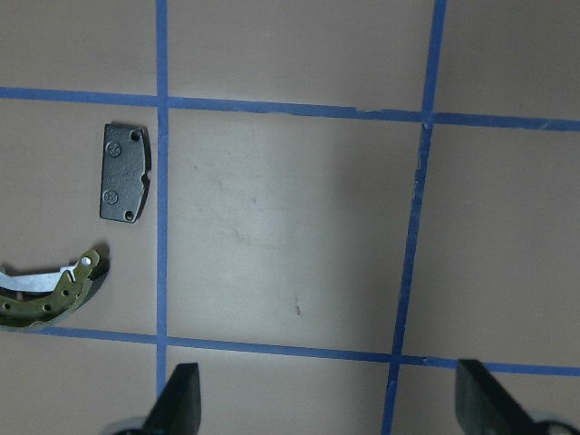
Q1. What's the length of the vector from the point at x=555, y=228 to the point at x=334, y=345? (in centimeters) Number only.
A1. 24.0

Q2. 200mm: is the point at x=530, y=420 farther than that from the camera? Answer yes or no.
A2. No

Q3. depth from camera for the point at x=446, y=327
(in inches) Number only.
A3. 16.5

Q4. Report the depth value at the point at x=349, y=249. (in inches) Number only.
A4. 16.1

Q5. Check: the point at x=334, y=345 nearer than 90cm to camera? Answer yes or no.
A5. Yes

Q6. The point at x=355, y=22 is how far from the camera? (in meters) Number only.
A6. 0.364

